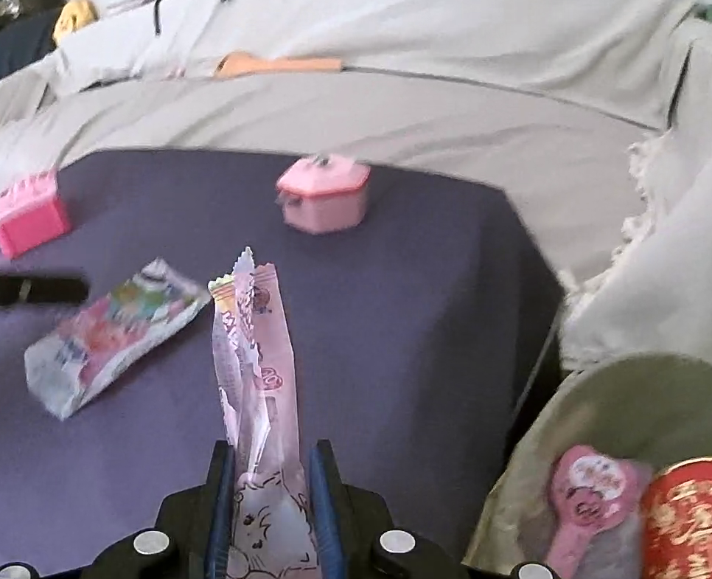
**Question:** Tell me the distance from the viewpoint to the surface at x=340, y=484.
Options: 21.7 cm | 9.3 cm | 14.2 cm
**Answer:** 9.3 cm

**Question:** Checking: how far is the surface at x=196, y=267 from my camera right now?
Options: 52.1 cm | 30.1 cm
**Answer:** 30.1 cm

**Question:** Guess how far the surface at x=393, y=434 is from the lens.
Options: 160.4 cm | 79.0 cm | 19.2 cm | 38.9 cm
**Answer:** 19.2 cm

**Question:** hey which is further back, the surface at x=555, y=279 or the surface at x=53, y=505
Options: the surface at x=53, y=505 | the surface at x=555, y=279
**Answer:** the surface at x=555, y=279

